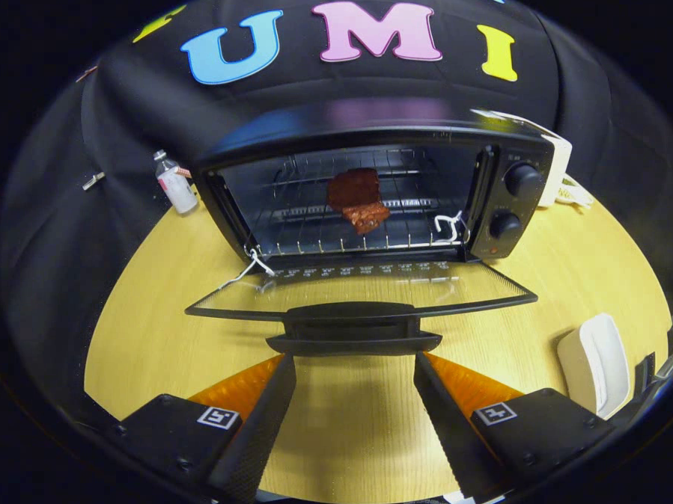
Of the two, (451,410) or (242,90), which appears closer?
(451,410)

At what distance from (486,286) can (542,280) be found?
92mm

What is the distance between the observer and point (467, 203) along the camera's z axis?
0.701ft

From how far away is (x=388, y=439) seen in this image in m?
0.146

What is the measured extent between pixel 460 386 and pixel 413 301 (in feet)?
0.553

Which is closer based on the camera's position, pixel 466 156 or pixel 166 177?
pixel 466 156

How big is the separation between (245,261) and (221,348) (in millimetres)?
123

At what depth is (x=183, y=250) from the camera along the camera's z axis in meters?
0.402

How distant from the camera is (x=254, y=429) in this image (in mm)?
64

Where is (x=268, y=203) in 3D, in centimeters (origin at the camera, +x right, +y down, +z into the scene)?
(-9.1, -7.4, 31.3)

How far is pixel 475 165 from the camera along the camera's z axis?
17.9 centimetres

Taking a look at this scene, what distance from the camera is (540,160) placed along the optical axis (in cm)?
14.7

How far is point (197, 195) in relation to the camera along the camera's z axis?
0.529 metres

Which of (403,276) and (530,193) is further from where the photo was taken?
(403,276)

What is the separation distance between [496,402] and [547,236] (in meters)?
0.370

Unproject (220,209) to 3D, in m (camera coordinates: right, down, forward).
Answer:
(-0.115, -0.048, 0.221)

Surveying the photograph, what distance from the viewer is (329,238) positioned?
12.19 inches
